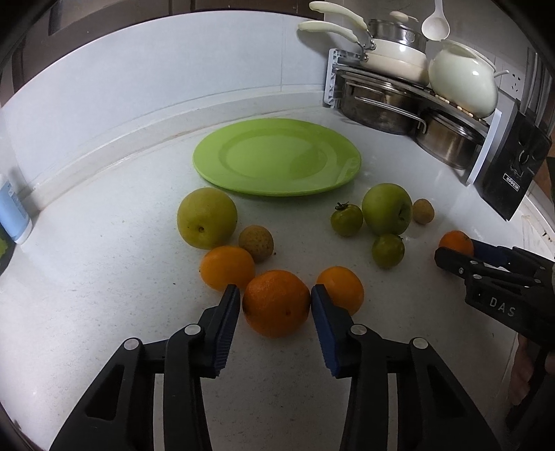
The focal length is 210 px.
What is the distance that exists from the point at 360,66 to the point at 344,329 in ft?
1.72

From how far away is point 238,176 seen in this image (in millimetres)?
227

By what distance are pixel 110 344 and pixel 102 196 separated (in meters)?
0.22

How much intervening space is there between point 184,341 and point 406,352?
8.2 cm

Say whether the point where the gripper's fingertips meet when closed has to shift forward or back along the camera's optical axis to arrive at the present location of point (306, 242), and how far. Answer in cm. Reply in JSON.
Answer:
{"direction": "forward", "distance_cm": 5.1}

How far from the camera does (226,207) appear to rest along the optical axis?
157mm

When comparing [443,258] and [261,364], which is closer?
[261,364]

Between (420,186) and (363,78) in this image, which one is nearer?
(420,186)

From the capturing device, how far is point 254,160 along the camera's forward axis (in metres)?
0.26

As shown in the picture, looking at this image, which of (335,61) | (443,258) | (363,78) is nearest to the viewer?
(443,258)

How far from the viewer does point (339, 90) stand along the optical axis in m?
0.43

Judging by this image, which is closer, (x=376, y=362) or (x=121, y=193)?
(x=376, y=362)

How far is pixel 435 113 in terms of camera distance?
290 mm

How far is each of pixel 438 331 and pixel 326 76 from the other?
58.1cm

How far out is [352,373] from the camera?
0.199 feet

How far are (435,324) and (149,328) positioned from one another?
0.22m

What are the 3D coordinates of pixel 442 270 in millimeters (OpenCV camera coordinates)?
(164, 34, 161)

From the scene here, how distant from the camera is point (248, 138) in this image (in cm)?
30.5

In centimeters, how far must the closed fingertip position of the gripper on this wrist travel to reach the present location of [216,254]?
4.6

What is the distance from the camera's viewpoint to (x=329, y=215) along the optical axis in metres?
0.20

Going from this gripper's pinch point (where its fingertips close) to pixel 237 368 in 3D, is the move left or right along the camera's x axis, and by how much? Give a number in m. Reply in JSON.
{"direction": "left", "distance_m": 0.024}

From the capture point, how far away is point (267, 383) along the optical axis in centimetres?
10.8

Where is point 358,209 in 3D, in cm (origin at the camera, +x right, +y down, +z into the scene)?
(7.3, -2.3, 17.6)

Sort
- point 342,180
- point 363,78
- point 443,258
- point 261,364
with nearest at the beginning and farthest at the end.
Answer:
point 261,364 < point 443,258 < point 342,180 < point 363,78

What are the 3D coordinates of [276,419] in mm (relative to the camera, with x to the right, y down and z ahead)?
(1, 109, 92)

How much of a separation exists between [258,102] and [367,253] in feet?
1.25

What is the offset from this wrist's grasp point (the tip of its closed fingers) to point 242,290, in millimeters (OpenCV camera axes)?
(-22, 2, 10)
